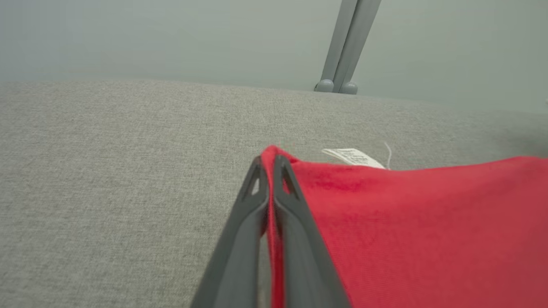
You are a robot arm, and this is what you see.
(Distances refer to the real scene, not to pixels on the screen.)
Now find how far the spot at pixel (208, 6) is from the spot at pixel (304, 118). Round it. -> About 0.34 metres, straight-line.
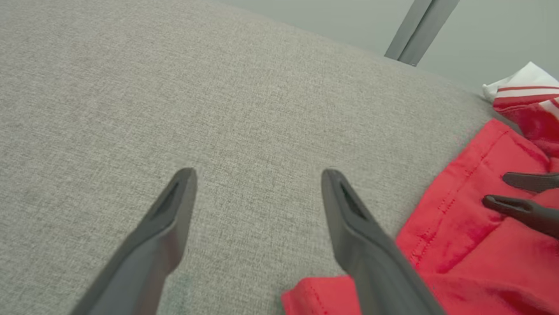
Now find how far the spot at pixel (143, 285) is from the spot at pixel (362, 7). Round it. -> About 0.67 metres, straight-line.
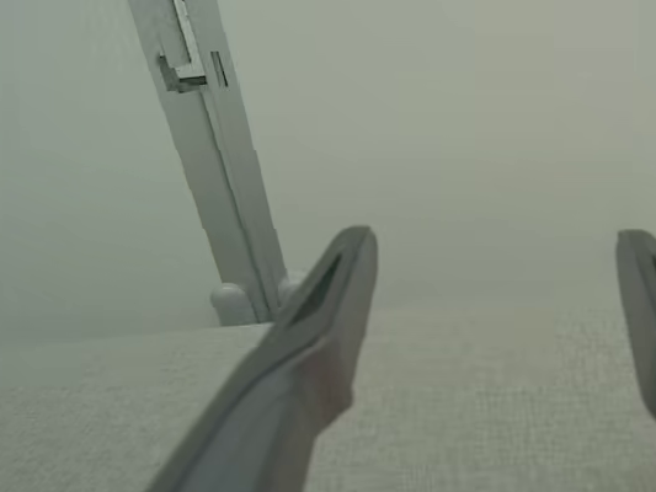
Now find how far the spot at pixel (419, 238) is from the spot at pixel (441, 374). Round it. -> About 0.35 metres, straight-line.
